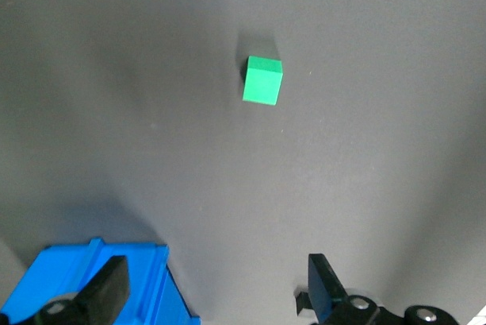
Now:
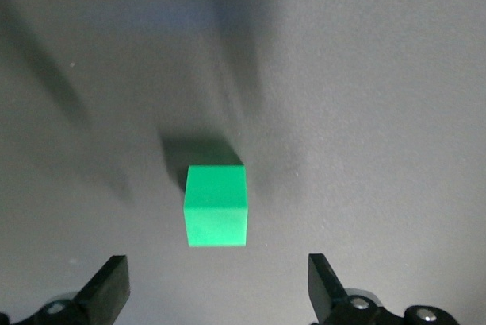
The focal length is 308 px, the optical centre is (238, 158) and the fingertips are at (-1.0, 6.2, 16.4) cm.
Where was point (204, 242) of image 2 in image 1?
[252, 99]
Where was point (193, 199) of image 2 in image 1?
[253, 66]
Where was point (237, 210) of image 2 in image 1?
[277, 74]
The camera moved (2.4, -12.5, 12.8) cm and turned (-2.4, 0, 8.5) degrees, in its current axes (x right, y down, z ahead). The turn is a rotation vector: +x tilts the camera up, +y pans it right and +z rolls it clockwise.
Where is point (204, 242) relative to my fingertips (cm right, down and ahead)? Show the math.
Same point in image 1: (252, 99)
Lens distortion: small
Without the rotation = (252, 99) rotated by (2.4, 0, -8.5) degrees = (242, 84)
Shift in y = 84 - 242 = -158 px
Pixels from centre = 84 - 158 = -74 px
Depth = (focal length * move down - pixels from centre * move ahead) / shift = (308 * (-12.5) - (-74) * 12.8) / (-158) = (-3850 - (-947.2)) / (-158) = -2902.8 / (-158) = 18.4 cm
Right of the camera = (x - centre x) * depth / focal length = (204 - 238) * 18.4 / 308 = -2.0 cm
Down from the camera = (y - centre y) * depth / focal length = (242 - 158) * 18.4 / 308 = 5.0 cm
Offset = (right, down, depth) - fingertips = (-2.0, 5.0, 18.4) - (-1.0, 6.2, 16.4) = (-1.0, -1.2, 2.0) cm
Between the fingers? no
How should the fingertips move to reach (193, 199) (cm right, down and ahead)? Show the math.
Same point in image 1: (253, 66)
Lens distortion: small
Without the rotation = (253, 66) rotated by (2.4, 0, -8.5) degrees = (238, 51)
Shift in y = 51 - 199 = -148 px
Pixels from centre = 51 - 158 = -107 px
Depth = (focal length * move down - pixels from centre * move ahead) / shift = (308 * (-12.5) - (-107) * 12.8) / (-148) = (-3850 - (-1369.6)) / (-148) = -2480.4 / (-148) = 16.8 cm
Right of the camera = (x - centre x) * depth / focal length = (193 - 238) * 16.8 / 308 = -2.5 cm
Down from the camera = (y - centre y) * depth / focal length = (199 - 158) * 16.8 / 308 = 2.2 cm
Offset = (right, down, depth) - fingertips = (-2.5, 2.2, 16.8) - (-1.0, 6.2, 16.4) = (-1.5, -4.0, 0.4) cm
Between the fingers? no
